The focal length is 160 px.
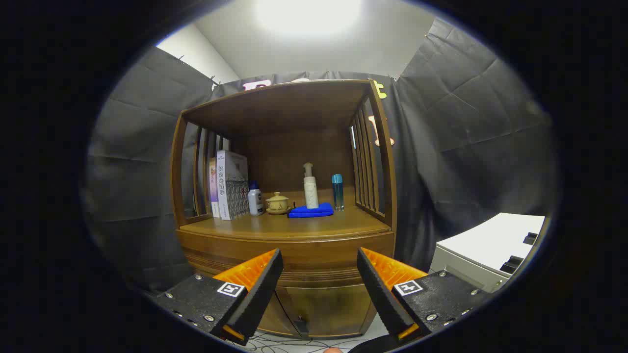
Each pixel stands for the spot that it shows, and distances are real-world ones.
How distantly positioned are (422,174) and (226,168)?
1.119 metres

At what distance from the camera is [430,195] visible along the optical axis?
0.870m

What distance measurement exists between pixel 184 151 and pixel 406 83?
1918 millimetres

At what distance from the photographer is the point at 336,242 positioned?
28.6 centimetres

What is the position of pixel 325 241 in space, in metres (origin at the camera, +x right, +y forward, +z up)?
(0.012, 0.287, -0.127)

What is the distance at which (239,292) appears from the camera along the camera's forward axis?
0.061m

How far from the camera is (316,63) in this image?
182.3 cm

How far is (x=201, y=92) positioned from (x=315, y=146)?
4.386 ft

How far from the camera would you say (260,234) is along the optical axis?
1.056 ft

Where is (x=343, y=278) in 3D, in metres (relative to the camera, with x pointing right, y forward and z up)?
(0.052, 0.278, -0.229)

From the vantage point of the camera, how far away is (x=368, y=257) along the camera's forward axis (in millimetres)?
125

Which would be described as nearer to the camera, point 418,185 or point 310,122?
point 310,122

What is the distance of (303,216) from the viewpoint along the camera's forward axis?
18.62 inches

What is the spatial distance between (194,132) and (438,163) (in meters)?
1.742

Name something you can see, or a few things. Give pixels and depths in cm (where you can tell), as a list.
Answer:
- floor (294, 343)
- bright light (309, 15)
- pale wall (196, 48)
- wooden cabinet (289, 245): 28.8 cm

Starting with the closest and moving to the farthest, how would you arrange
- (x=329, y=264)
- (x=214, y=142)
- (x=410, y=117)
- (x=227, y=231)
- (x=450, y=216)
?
(x=329, y=264), (x=227, y=231), (x=214, y=142), (x=450, y=216), (x=410, y=117)

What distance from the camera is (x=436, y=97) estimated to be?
735mm

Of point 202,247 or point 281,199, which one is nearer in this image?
point 202,247
